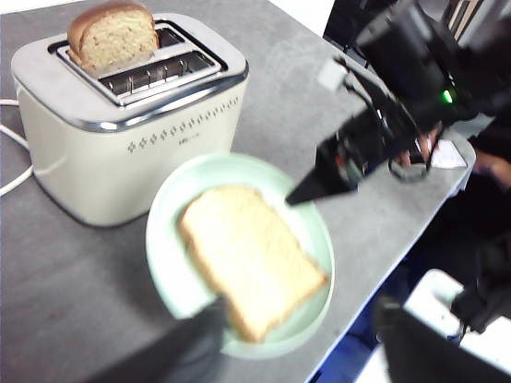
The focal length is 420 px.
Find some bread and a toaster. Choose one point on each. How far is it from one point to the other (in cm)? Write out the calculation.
Bread: pixel (250, 259), depth ≈ 42.5 cm
Toaster: pixel (121, 138), depth ≈ 41.7 cm
Difference in the image plane ≈ 17.5 cm
Depth difference = 42.5 − 41.7 = 0.8 cm
Straight-line distance = √(difference in the image plane² + depth difference²) = √(17.5² + 0.8²) = 17.5 cm
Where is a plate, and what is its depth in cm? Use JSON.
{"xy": [173, 233], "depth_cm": 42.1}
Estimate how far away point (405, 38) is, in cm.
33.3
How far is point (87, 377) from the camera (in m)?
0.424
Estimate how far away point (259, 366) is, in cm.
48.5
